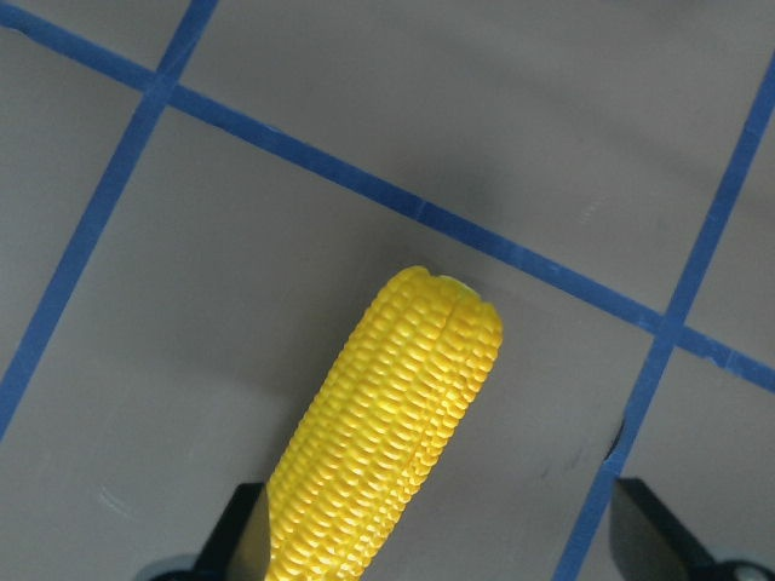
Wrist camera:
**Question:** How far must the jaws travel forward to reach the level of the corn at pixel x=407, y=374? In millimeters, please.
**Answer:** 31 millimeters.

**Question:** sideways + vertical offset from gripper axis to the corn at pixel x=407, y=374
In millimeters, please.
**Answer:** 7 millimeters to the left, 27 millimeters up.

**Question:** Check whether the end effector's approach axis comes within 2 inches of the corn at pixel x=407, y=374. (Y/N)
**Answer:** Y.

